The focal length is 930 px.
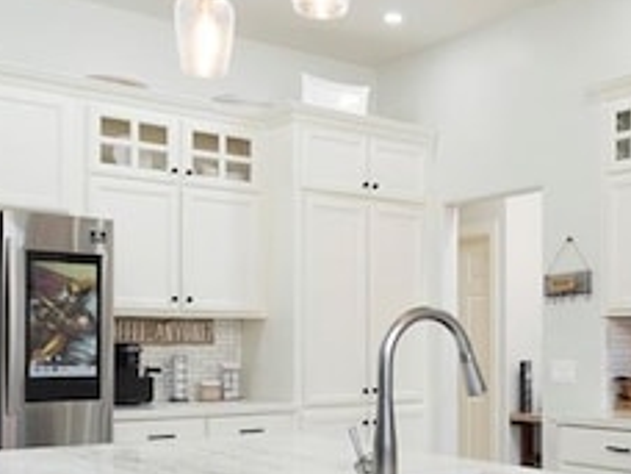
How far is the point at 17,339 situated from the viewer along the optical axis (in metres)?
4.31

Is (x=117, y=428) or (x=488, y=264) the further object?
(x=488, y=264)

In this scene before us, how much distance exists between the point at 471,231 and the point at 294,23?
7.69 ft

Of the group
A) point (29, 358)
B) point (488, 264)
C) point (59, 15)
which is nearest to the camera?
point (29, 358)

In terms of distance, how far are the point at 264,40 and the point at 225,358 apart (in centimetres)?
197

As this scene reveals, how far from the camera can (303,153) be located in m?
5.41

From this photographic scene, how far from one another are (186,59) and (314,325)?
103 inches

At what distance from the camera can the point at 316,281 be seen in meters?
5.35

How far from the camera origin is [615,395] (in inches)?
179

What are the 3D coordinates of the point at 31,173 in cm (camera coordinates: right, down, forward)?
(-130, -27, 489)

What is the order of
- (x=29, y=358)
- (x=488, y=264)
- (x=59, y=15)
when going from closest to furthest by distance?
1. (x=29, y=358)
2. (x=59, y=15)
3. (x=488, y=264)

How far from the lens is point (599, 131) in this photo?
184 inches

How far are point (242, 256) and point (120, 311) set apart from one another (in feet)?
2.51

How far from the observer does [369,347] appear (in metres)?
5.50

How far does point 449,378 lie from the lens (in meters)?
6.05

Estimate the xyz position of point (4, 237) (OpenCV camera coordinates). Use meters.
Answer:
(-1.27, 0.02, 4.34)

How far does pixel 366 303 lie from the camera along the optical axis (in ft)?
18.1

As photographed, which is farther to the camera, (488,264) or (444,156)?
(488,264)

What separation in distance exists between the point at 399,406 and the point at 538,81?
6.77 ft

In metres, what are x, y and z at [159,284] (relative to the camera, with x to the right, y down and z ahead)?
(-0.79, 0.27, 5.22)

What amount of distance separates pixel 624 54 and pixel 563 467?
213 cm

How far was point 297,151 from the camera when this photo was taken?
5.39 metres
